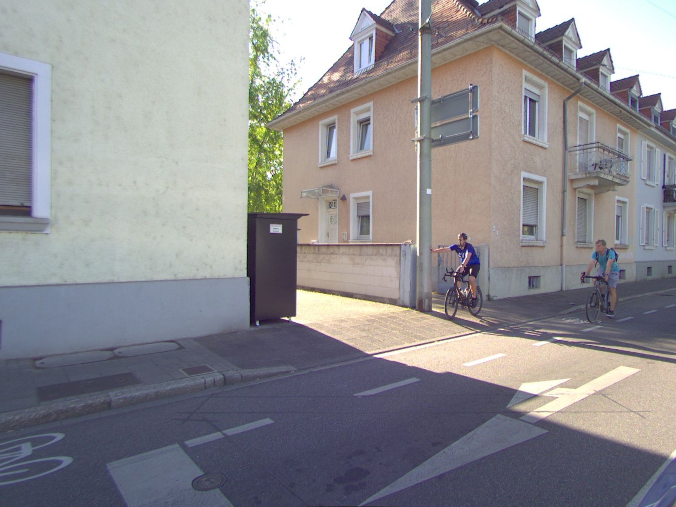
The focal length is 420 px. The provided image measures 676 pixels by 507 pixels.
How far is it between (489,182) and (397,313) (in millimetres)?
5447

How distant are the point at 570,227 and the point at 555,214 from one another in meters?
1.26

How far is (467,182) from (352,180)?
542 centimetres

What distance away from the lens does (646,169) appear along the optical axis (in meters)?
20.4

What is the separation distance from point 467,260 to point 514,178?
16.6 ft

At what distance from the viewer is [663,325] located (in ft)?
28.0

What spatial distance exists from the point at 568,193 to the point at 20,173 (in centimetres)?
1538

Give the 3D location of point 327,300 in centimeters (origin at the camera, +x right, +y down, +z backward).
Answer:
(-25, 112, -1056)

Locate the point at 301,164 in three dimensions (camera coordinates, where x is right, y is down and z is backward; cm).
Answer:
(-172, -405, -1976)

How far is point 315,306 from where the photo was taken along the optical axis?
9.65 meters

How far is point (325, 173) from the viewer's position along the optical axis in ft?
60.0

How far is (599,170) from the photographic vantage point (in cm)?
1442

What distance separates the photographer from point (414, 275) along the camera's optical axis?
32.4 ft

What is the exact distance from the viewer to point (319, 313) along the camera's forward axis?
8.69 m

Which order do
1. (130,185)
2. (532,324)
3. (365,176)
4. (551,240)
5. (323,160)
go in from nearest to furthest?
(130,185) < (532,324) < (551,240) < (365,176) < (323,160)

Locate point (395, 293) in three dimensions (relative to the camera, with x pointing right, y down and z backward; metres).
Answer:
(1.42, 0.94, -10.24)

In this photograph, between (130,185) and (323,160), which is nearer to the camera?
(130,185)

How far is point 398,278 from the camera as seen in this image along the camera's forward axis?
401 inches

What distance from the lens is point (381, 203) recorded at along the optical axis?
1554 centimetres

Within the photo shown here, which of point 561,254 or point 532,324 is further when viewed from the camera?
point 561,254

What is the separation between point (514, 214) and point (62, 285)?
11612mm

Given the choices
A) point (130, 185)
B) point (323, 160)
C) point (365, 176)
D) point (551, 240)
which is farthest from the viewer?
point (323, 160)

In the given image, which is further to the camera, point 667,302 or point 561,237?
point 561,237
